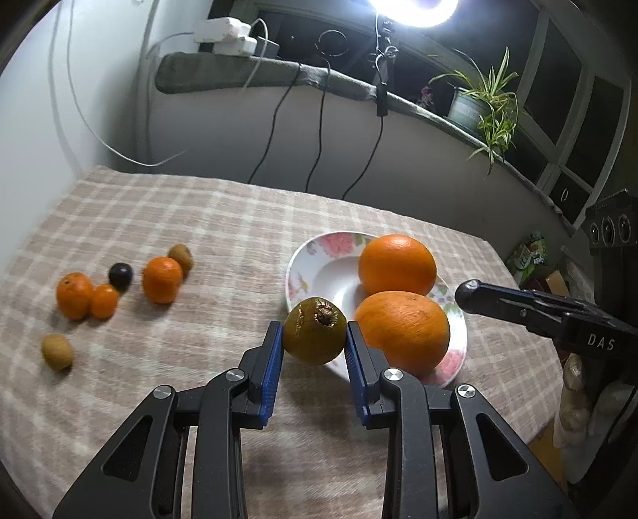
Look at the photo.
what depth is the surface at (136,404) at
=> 11.1 cm
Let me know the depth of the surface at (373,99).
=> 37.5 cm
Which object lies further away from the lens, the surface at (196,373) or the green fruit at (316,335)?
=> the surface at (196,373)
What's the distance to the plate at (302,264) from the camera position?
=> 21.1 cm
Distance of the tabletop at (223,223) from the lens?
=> 26.6 cm
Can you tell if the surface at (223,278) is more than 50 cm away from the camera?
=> no
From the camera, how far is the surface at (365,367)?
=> 8.4 cm
